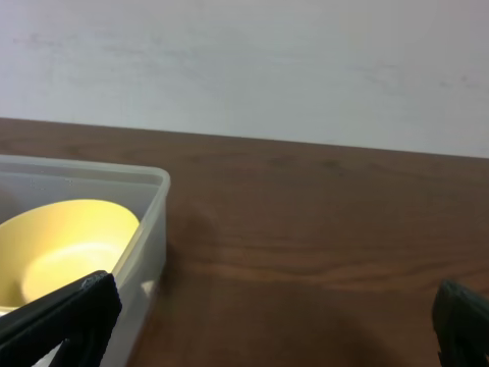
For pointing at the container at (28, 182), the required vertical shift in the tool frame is down.
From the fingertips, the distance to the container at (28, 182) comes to 300 mm.
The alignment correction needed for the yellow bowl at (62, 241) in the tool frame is 184 mm to the left and 96 mm down.
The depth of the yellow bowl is 288 mm.
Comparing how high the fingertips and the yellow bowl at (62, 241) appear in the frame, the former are lower.
